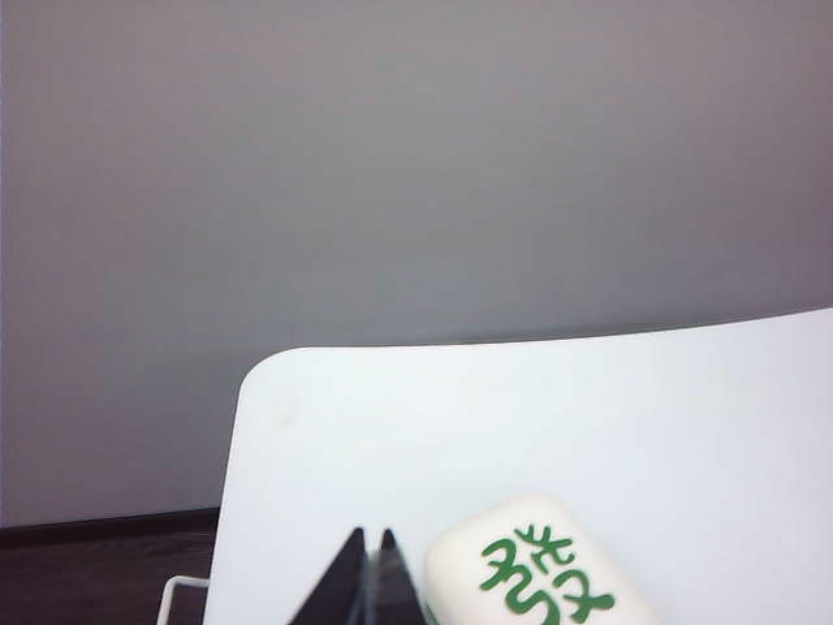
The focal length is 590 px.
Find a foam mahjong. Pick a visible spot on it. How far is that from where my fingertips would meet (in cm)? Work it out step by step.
Where the fingertips would meet: at (369, 550), depth ≈ 9.5 cm
Foam mahjong: at (540, 578), depth ≈ 27.0 cm
Forward = object depth - fingertip depth = 27.0 - 9.5 = 17.5 cm
Right of the fingertips ≈ 6.1 cm
Down from the fingertips ≈ 8.3 cm
Straight-line distance = √(forward² + right² + down²) = √(17.5² + 6.1² + 8.3²) = 20.3 cm
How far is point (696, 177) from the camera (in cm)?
84.7
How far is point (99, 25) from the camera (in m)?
0.653
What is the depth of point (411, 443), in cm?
42.1
